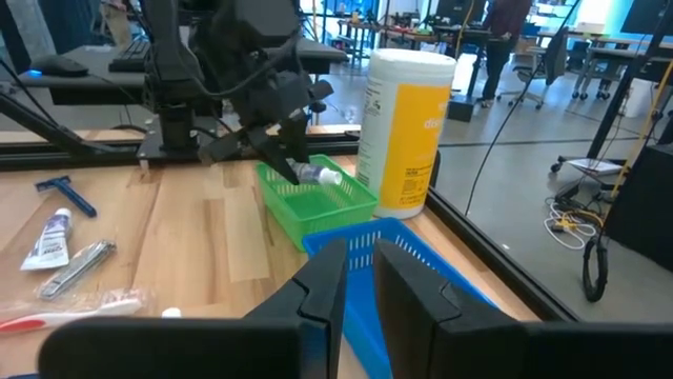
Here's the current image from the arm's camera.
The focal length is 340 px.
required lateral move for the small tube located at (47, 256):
left
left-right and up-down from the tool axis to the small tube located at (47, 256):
0.301 metres to the left, 0.126 metres down
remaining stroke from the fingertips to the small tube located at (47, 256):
0.201 metres
